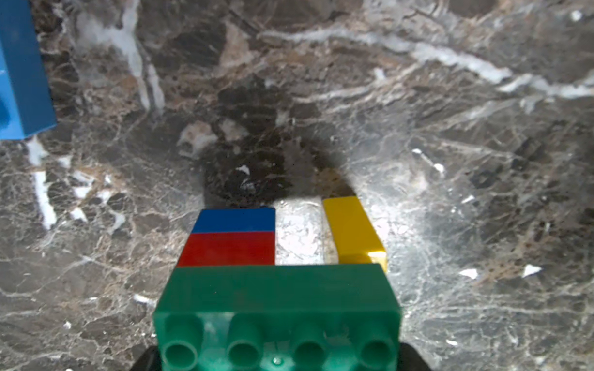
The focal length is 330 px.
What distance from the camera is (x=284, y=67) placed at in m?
0.121

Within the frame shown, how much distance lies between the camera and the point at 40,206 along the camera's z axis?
0.441 feet

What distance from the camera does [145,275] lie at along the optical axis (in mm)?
151

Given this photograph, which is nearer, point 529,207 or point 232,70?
point 232,70

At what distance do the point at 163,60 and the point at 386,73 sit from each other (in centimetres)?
8.4

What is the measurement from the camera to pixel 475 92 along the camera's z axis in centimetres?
13.0

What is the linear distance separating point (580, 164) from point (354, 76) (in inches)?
4.05

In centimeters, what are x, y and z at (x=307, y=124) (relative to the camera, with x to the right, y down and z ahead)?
(0.4, -2.3, 13.0)

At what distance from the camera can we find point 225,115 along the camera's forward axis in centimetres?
12.6

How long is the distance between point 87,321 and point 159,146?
0.098m

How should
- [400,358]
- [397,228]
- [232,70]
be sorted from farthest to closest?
[397,228], [232,70], [400,358]

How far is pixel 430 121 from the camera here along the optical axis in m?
0.134

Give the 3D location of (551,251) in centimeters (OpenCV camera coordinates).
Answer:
(11.6, 2.8, 16.1)

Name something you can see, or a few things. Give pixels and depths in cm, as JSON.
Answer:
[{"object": "yellow brick", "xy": [349, 224], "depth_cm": 12.4}, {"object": "long dark green brick", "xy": [277, 295], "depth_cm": 8.7}, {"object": "red brick", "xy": [227, 248], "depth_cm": 10.8}]

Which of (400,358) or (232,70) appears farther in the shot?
(232,70)

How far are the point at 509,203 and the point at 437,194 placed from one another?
3.2 centimetres

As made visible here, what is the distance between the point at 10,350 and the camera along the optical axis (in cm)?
16.3

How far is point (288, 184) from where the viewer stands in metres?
0.139
